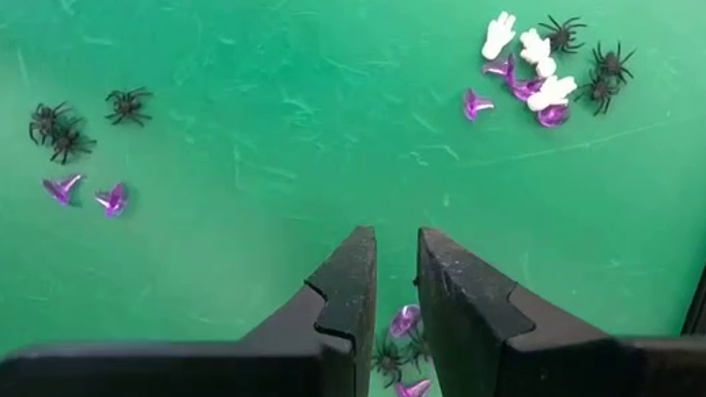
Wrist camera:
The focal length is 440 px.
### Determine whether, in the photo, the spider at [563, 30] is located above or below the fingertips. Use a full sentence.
The spider at [563, 30] appears above the fingertips in the photo.

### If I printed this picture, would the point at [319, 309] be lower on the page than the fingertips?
Yes.

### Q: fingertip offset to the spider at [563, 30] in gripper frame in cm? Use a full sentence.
In the end effector's own frame, reaching the spider at [563, 30] takes a move of 13.7cm to the right, 4.3cm up and 24.4cm forward.

